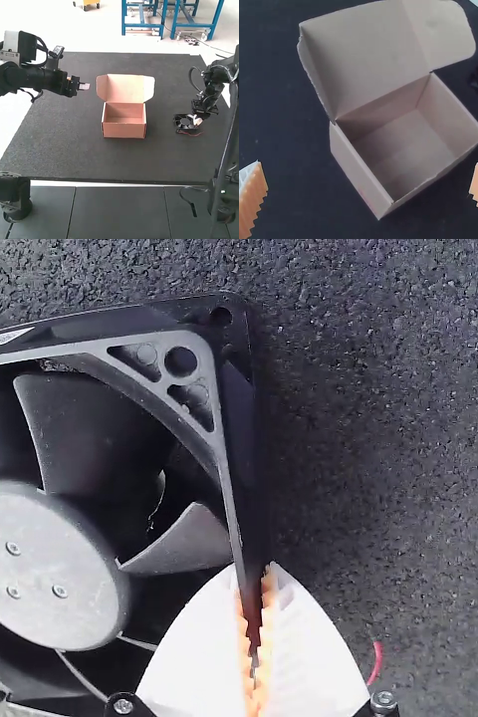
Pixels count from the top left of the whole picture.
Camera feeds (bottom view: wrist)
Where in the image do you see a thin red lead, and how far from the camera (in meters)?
[375,662], 0.139 meters

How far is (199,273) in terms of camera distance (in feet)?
0.324

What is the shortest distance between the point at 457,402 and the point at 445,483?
0.019 m

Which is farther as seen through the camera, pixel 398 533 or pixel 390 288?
pixel 398 533

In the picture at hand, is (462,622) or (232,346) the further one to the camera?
(462,622)

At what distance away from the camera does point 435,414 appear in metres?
0.104

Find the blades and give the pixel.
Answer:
(71, 428)

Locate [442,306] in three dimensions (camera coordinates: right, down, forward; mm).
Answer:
(39, -33, 94)

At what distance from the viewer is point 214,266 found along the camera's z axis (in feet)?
0.320

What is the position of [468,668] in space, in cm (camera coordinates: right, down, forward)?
(6.5, 5.4, 13.6)

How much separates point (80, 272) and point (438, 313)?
72mm

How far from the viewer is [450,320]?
3.74 inches

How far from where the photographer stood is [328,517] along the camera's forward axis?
11.9cm

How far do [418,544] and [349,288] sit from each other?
0.195 feet

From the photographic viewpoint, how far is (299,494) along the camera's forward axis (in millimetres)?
118

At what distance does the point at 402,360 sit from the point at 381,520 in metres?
0.037

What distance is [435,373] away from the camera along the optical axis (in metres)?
0.101

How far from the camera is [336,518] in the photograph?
11.9cm
